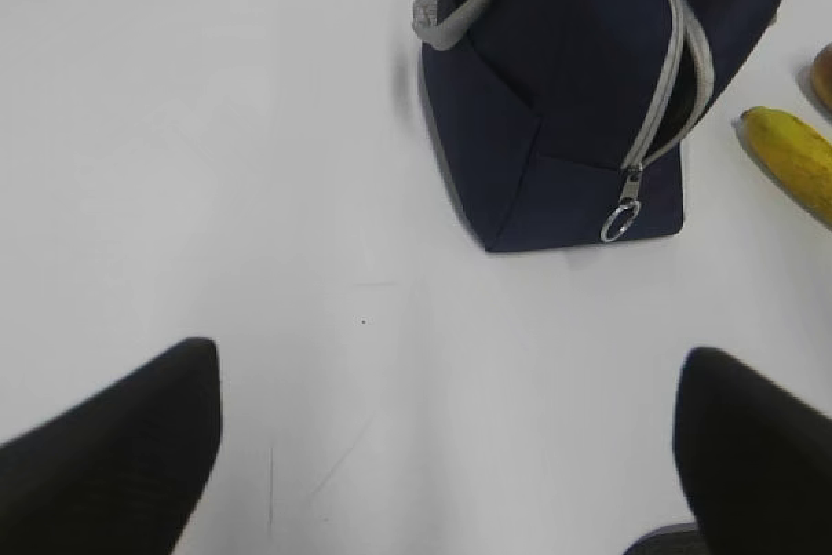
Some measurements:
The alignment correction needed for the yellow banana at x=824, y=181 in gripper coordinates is 255 mm to the right and 65 mm down.
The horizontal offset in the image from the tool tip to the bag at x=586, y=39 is 65 mm to the right.
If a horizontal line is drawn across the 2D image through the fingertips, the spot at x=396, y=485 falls below it.
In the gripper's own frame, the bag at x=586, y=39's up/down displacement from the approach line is 40 mm up.
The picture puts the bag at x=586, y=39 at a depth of 326 mm.
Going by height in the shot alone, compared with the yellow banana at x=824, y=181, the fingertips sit lower.
